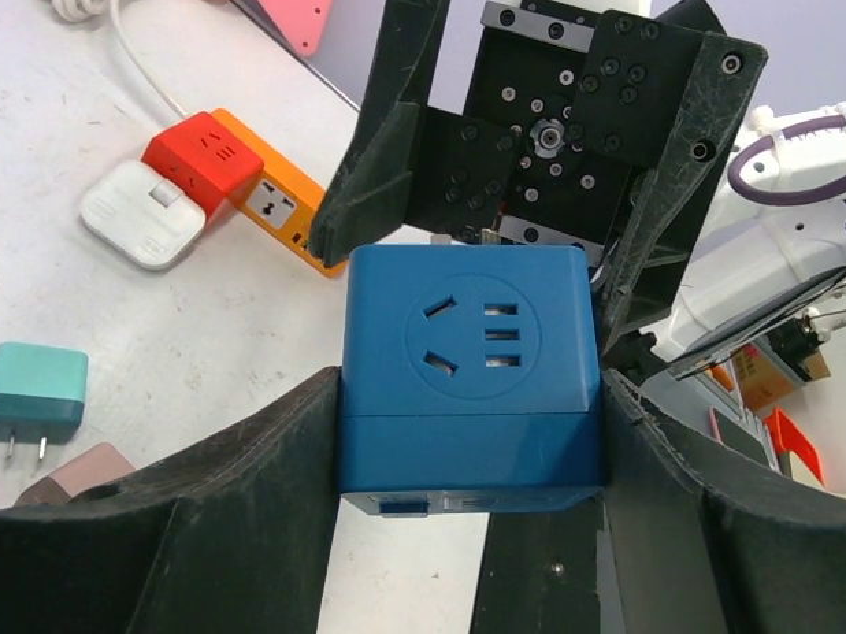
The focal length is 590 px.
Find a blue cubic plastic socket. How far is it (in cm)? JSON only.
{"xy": [470, 429], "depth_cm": 12.6}
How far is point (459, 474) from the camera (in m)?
0.124
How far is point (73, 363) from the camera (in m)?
0.316
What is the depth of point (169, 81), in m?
0.521
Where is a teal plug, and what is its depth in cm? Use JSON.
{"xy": [34, 384], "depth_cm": 29.7}
